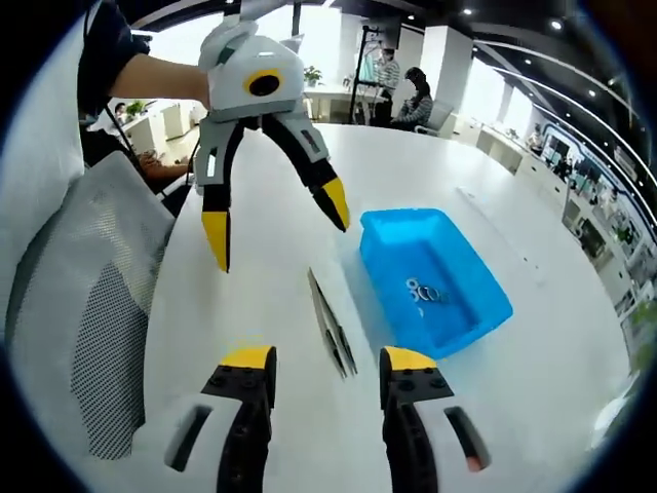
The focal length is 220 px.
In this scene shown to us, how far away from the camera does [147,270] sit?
214 millimetres

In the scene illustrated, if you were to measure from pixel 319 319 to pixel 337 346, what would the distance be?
0.031 meters

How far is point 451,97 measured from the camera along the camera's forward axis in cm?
284.3

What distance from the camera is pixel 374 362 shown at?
0.573 ft

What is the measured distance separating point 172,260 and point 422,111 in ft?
7.259

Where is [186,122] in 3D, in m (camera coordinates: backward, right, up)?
(-2.878, -2.694, 2.411)

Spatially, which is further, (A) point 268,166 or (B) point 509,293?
(A) point 268,166

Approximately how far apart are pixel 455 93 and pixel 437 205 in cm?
436.7

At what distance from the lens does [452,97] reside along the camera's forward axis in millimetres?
2841

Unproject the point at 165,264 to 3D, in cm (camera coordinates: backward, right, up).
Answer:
(-22.0, -21.0, -1.7)

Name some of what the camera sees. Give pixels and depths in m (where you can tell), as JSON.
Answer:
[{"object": "container", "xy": [482, 293], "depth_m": 0.195}, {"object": "mesh chair", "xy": [98, 329]}]

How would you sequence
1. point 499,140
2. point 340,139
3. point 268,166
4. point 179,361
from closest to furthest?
1. point 179,361
2. point 268,166
3. point 340,139
4. point 499,140

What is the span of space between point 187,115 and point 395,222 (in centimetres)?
459.2

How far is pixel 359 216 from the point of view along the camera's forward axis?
1.036 feet

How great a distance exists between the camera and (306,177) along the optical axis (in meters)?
0.191

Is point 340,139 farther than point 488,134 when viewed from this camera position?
No

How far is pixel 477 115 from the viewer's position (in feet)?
10.672

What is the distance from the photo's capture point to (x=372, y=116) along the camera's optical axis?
197.6 cm
